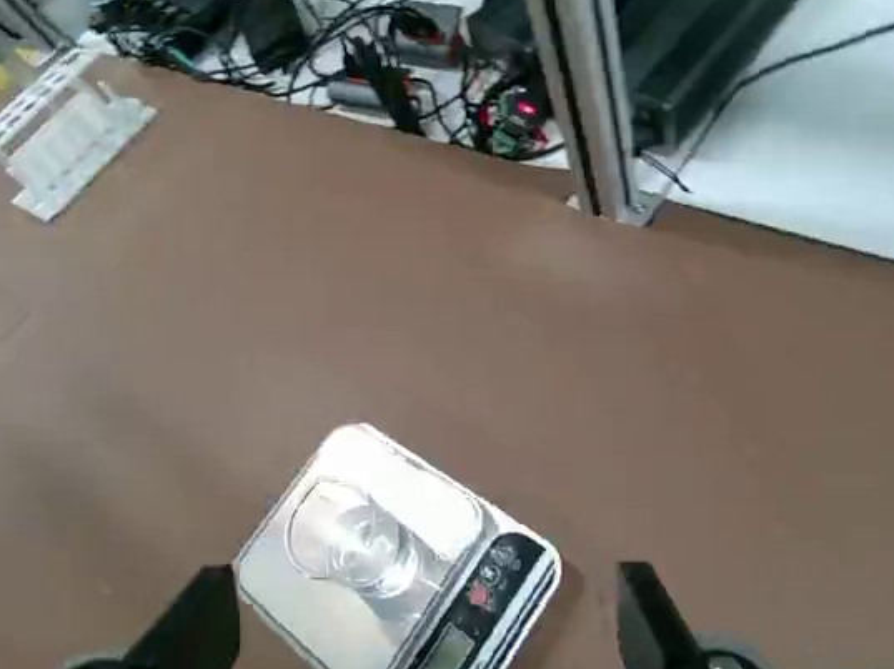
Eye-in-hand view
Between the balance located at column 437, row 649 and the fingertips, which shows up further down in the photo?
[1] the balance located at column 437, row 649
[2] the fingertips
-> [1] the balance located at column 437, row 649
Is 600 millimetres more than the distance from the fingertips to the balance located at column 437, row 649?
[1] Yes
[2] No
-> [1] Yes
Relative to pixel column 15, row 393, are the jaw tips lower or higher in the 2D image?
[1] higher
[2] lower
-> [2] lower
